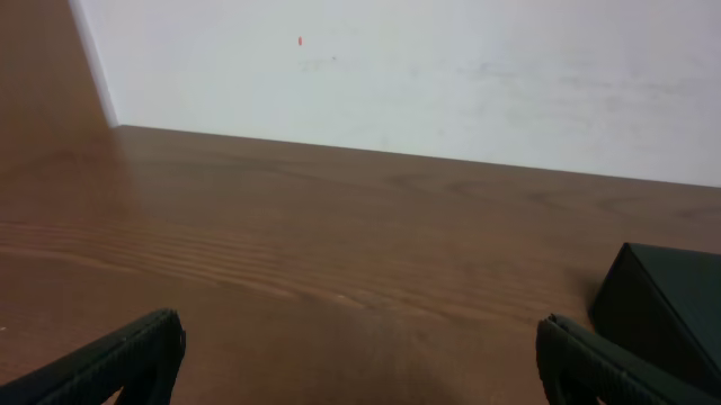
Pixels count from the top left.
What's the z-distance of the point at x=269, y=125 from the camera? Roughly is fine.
About 25 inches
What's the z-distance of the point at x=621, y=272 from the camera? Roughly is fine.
About 11 inches
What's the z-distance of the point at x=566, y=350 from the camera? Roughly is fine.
About 3 inches
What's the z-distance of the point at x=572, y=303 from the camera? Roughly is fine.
About 13 inches
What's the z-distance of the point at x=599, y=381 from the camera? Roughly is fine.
About 3 inches
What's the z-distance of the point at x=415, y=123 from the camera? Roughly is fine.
About 23 inches
